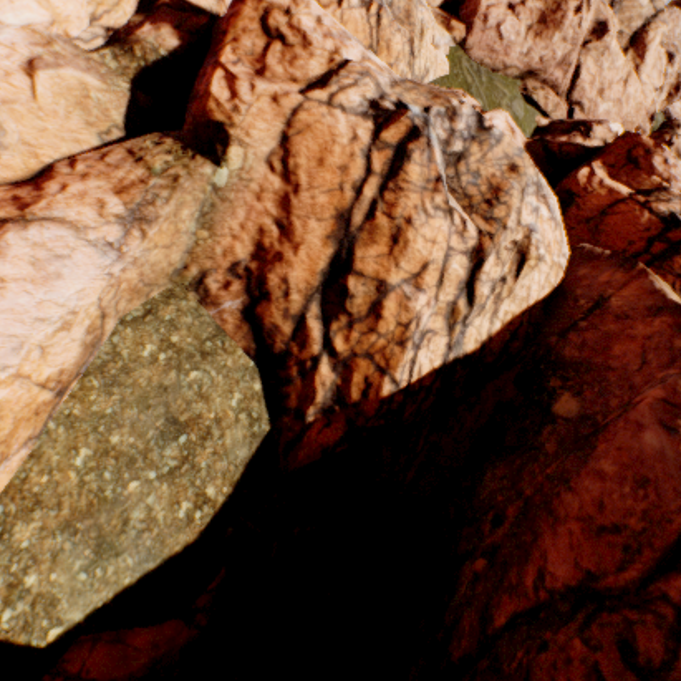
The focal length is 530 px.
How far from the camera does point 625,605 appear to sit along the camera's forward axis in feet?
28.0

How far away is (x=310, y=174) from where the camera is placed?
40.6 ft

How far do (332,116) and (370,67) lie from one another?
2.04 metres

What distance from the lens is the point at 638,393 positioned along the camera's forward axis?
12.0 metres

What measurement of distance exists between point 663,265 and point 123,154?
16781 mm

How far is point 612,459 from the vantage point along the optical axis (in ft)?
33.6

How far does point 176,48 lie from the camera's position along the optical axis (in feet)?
45.5

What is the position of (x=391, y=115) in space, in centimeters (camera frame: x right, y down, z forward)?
(127, -558, 1239)

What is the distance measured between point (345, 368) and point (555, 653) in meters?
6.66

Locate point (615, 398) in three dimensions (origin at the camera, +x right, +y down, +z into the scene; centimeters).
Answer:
(680, 140, 1259)

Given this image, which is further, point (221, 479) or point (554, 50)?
point (554, 50)

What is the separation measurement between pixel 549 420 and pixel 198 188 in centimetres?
1020

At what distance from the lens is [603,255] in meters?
16.4

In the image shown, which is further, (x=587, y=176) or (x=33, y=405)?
(x=587, y=176)

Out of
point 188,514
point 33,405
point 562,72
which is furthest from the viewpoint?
point 562,72

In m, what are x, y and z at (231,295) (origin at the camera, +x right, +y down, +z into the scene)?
(-2.47, -1.13, 12.74)

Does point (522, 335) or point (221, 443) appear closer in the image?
point (221, 443)

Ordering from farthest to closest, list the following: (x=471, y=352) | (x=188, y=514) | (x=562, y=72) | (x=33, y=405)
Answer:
(x=562, y=72), (x=471, y=352), (x=188, y=514), (x=33, y=405)

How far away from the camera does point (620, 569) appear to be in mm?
9038

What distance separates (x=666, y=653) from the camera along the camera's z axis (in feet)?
25.4

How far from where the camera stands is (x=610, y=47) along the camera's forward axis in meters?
23.5

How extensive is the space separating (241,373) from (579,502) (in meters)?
7.68

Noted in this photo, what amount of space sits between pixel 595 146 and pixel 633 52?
876cm
